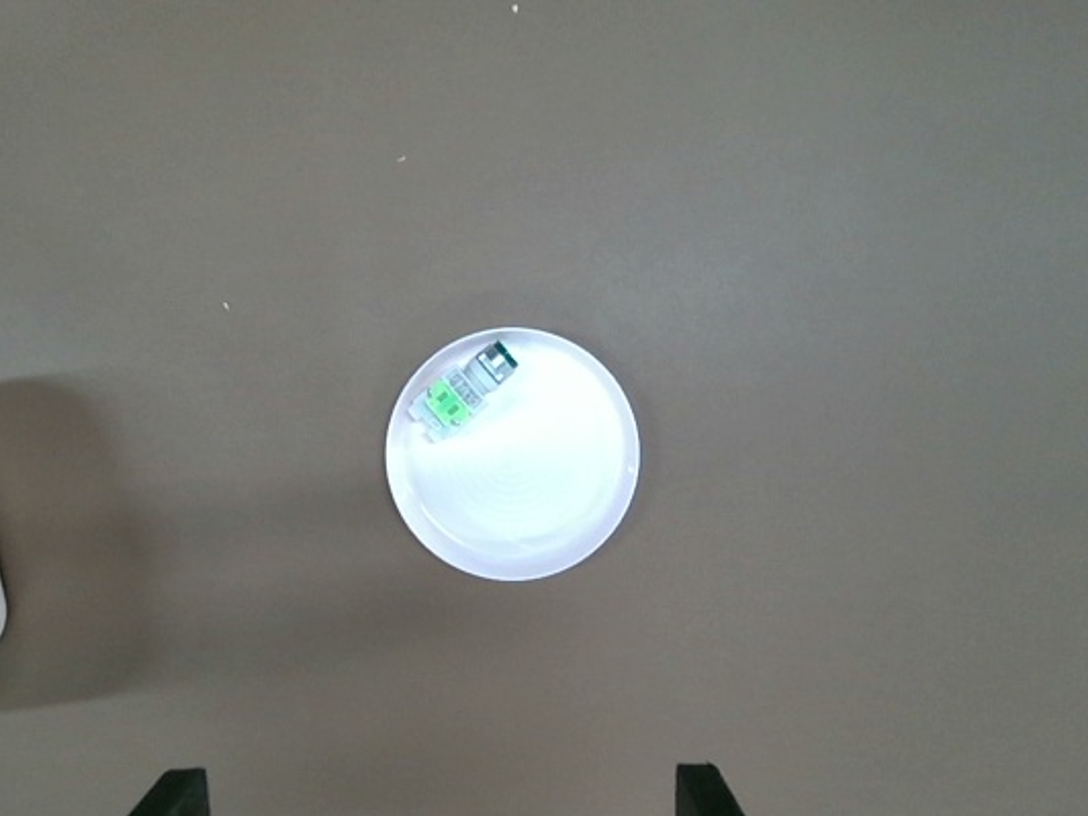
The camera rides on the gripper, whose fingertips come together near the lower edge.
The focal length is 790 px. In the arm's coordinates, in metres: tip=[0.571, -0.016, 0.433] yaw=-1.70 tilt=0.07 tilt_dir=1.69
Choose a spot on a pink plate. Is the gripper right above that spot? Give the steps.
Pink plate: pixel (534, 502)
Going straight down, the gripper lands at: (512, 497)
Error right in the picture ≈ 0.017 m
Error up in the picture ≈ -0.003 m
Picture right, in the arm's axes = (cos(yaw), sin(yaw)) = (cos(-1.70), sin(-1.70)) = (-0.129, -0.992)
Picture up, in the arm's axes = (-sin(yaw), cos(yaw)) = (0.992, -0.129)
Move = error right * picture right + error up * picture up = 0.017 * (-0.129, -0.992) + (-0.003) * (0.992, -0.129) = (-0.005, -0.016) m
New position = tip + move = (0.571, -0.016) + (-0.005, -0.016) = (0.566, -0.032) m
Length of the move = sqrt((-0.005)^2 + (-0.016)^2) = 0.017 m
Lined up (within 0.02 m)? 0.017 < 0.02, so yes
